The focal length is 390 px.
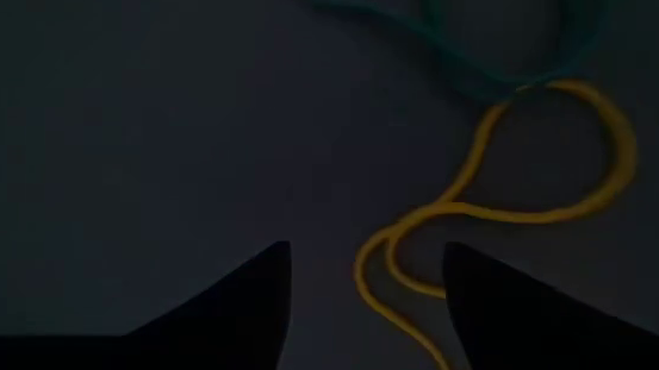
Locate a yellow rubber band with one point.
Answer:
(510, 188)

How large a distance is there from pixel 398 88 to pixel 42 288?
0.512ft

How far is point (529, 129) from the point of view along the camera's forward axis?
101 mm

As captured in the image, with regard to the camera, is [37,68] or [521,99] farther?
[37,68]

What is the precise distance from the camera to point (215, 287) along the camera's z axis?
0.247 ft

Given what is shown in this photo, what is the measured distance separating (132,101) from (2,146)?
0.181 ft

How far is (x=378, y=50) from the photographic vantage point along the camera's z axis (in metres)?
0.10

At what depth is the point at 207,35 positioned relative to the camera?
0.355ft

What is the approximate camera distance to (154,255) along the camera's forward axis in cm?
13.7

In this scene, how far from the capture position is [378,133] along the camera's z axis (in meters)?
0.11

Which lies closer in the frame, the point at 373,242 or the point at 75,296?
the point at 373,242

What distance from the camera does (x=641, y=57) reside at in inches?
3.60

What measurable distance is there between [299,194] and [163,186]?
46 mm

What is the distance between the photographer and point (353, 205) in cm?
11.7

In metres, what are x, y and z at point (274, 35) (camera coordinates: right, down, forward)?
(-0.015, -0.041, 0.105)

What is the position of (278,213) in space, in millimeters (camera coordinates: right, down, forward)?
(-16, 9, 123)

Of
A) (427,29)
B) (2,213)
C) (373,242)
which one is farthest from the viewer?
(2,213)

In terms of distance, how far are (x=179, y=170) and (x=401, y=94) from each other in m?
0.07
